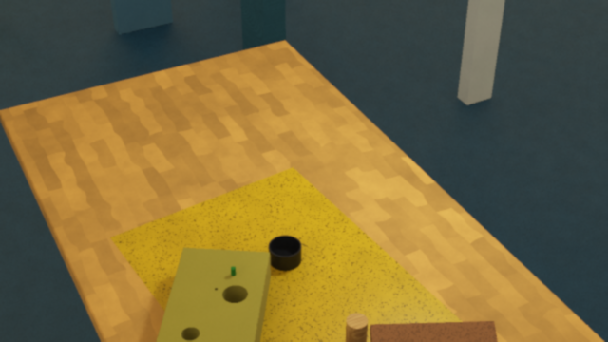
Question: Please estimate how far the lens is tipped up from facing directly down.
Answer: roughly 54 deg

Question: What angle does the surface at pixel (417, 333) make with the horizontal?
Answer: roughly 18 deg

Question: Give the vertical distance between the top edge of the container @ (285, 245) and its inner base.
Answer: roughly 0.020 metres

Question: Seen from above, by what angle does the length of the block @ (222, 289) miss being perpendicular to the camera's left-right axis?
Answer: roughly 5 deg

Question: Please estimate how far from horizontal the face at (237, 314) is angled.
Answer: roughly 0 deg

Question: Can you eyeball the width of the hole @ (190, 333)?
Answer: roughly 0.022 metres

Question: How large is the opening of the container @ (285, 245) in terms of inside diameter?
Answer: roughly 0.042 metres

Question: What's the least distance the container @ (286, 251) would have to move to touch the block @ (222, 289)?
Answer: roughly 0.017 metres

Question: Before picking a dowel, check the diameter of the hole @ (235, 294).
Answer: roughly 0.033 metres

